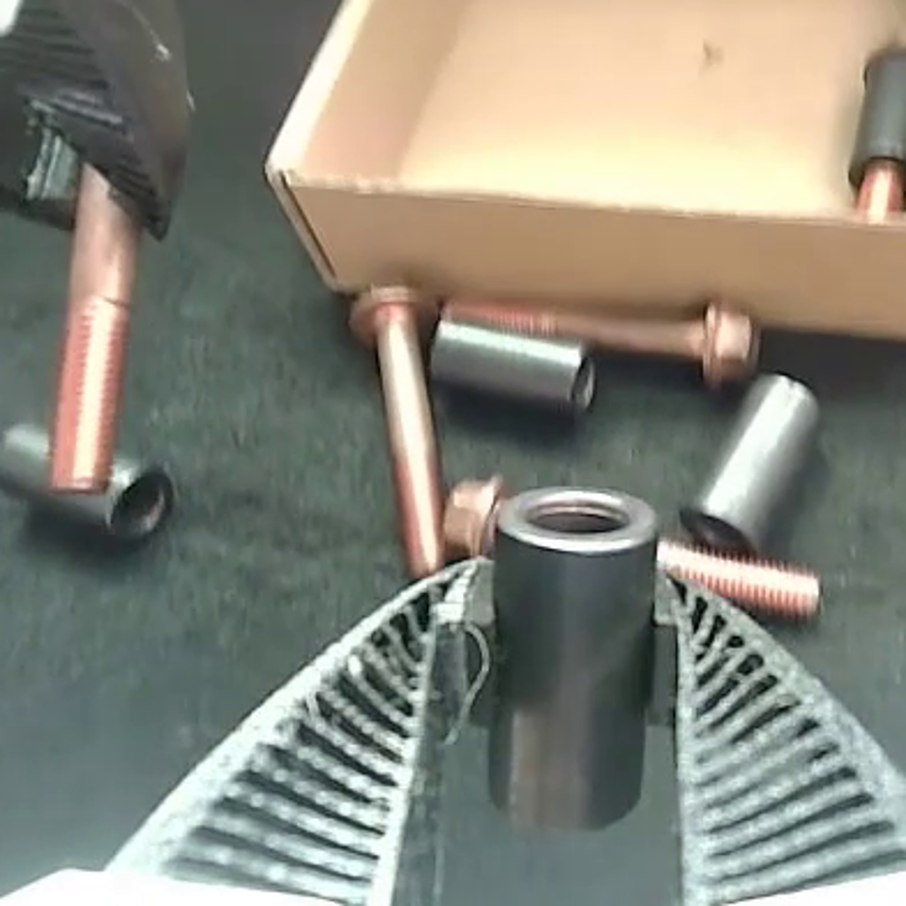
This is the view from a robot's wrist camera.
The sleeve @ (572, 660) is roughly 1.7 centimeters across.
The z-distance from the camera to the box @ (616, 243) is 22.3 centimeters.
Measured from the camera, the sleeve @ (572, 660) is 11.7 centimeters away.
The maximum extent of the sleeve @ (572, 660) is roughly 4.0 centimeters.
